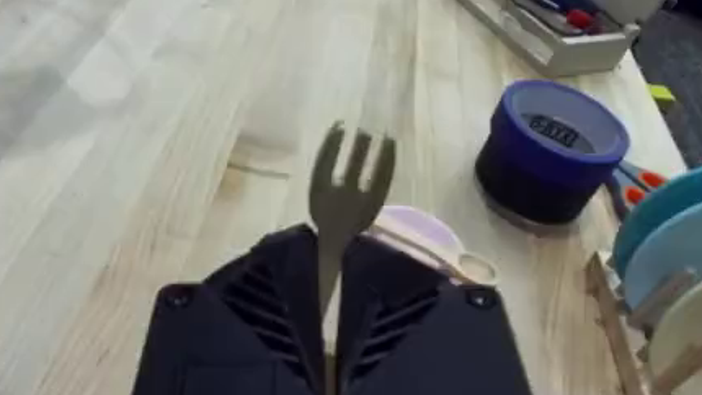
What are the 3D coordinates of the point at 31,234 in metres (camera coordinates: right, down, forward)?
(-0.186, 0.021, 0.340)

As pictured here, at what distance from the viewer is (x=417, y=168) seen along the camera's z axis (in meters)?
0.477

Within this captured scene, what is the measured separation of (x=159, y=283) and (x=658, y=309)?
0.993 feet

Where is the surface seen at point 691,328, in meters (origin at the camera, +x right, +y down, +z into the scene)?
(0.186, 0.072, 0.333)

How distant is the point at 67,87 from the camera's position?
17.40 inches

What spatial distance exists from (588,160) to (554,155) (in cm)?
2.3

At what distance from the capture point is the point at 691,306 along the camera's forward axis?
1.065 ft

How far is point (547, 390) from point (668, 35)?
2.873m

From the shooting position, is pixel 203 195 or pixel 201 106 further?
pixel 201 106

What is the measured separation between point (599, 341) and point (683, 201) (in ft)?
0.338

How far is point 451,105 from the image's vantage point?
0.559 m

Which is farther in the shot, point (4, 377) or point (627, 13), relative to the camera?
point (627, 13)

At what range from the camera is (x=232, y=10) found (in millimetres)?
584

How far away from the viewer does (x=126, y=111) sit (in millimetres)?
438

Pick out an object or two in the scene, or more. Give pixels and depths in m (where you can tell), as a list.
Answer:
- fork [343,226]
- pink plate [425,237]: 0.410 m

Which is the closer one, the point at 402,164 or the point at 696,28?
the point at 402,164

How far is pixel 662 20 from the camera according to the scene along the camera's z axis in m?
2.881

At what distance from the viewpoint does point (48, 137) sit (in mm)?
399
